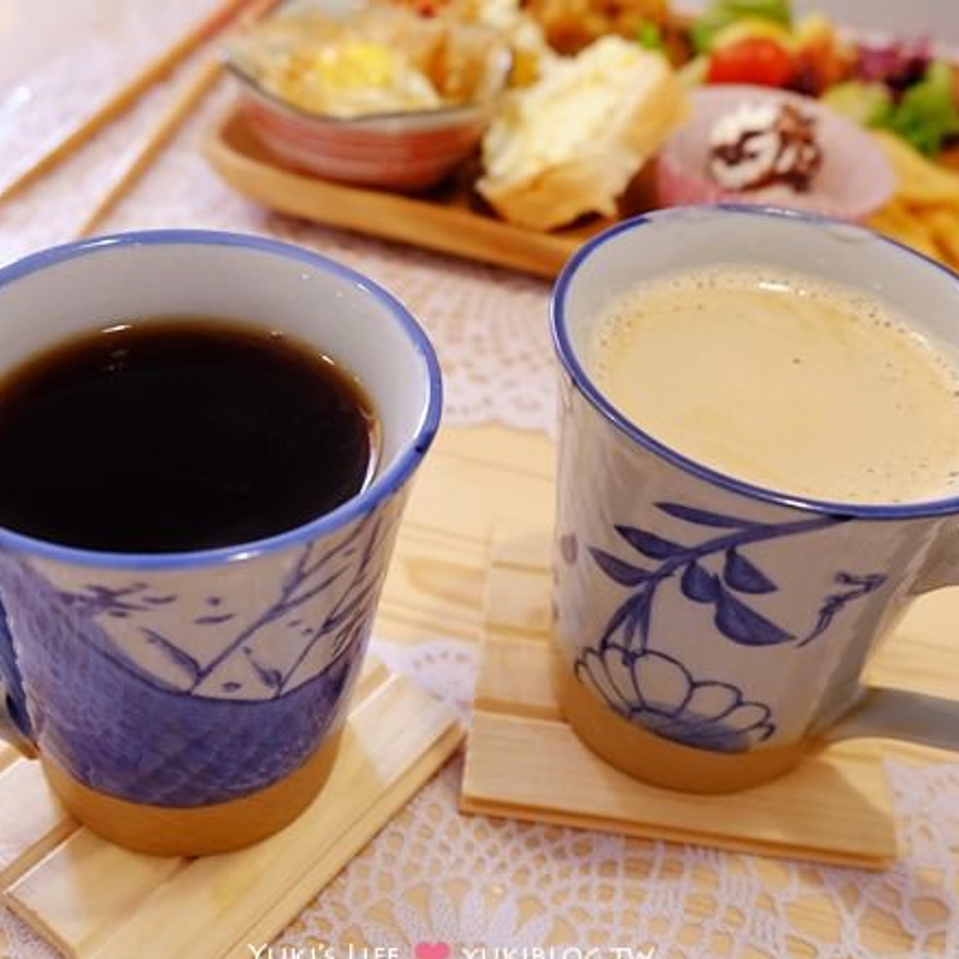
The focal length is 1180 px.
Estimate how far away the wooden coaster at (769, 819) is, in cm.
23.7
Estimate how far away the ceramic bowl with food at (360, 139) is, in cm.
40.3
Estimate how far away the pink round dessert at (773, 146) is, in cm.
43.0
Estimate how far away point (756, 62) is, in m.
0.477
